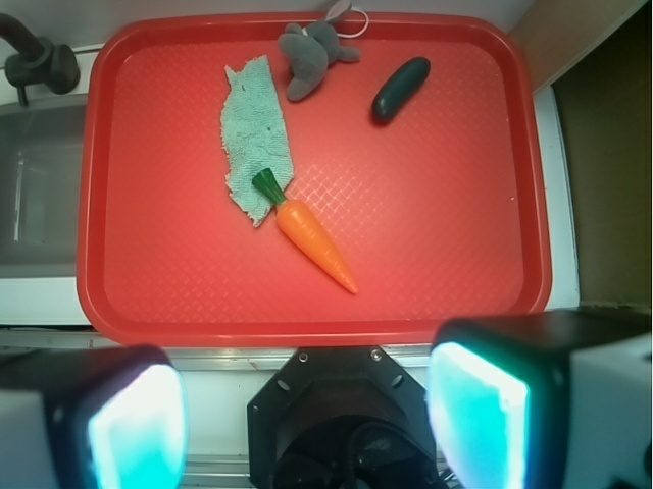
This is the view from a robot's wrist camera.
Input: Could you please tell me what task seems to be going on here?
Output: Picking up objects from a tray
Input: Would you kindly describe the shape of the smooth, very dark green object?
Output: It is elongated with rounded ends, like a short cylinder.
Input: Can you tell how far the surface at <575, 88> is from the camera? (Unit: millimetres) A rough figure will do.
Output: 292 millimeters or so.
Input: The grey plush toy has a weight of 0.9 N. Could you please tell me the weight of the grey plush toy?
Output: 0.9 N
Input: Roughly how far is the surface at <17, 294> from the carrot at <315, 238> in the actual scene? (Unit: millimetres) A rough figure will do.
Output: Just about 282 millimeters.
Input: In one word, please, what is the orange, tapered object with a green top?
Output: Carrot
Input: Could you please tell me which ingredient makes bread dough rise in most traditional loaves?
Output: Yeast
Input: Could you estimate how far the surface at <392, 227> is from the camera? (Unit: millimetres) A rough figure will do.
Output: About 298 millimeters from the camera.
